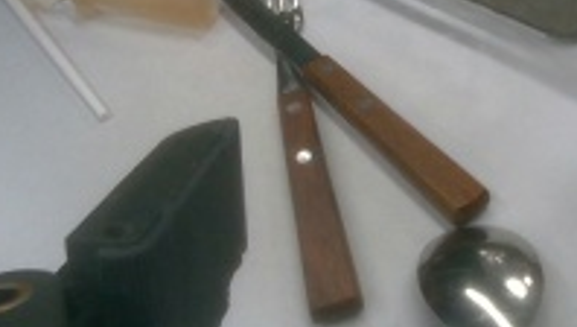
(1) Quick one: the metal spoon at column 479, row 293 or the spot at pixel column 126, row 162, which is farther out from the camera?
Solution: the spot at pixel column 126, row 162
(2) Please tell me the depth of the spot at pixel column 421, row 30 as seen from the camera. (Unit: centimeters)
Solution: about 27.5 cm
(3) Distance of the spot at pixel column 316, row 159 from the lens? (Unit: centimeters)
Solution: about 22.9 cm
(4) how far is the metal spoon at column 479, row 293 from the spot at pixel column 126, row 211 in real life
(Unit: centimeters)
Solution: about 13.0 cm
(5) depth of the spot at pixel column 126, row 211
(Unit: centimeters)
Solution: about 7.8 cm
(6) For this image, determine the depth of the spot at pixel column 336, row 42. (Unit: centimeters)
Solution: about 28.4 cm
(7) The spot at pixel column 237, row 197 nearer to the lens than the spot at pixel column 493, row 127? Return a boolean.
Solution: true
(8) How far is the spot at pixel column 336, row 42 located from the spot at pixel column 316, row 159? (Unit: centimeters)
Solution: about 7.7 cm
